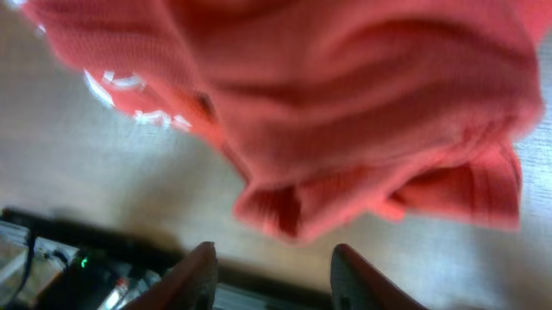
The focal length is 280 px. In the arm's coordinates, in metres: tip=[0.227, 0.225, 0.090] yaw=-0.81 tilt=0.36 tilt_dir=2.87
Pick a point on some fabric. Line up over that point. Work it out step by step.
Fabric: at (363, 100)
Spot straight below the gripper: (301, 182)
Gap right in the picture ~ 0.019 m
Gap up in the picture ~ 0.045 m
Picture right, in the arm's axes = (cos(yaw), sin(yaw)) = (cos(-0.81), sin(-0.81)) = (0.689, -0.724)
Picture up, in the arm's axes = (-sin(yaw), cos(yaw)) = (0.724, 0.689)
Move = gap right * picture right + gap up * picture up = 0.019 * (0.689, -0.724) + 0.045 * (0.724, 0.689) = (0.046, 0.017) m
Goal = tip + move = (0.227, 0.225) + (0.046, 0.017) = (0.273, 0.242) m
Distance to move = sqrt(0.046**2 + 0.017**2) = 0.049 m
Lined up to begin with (within 0.02 m)? 0.049 >= 0.02, so no
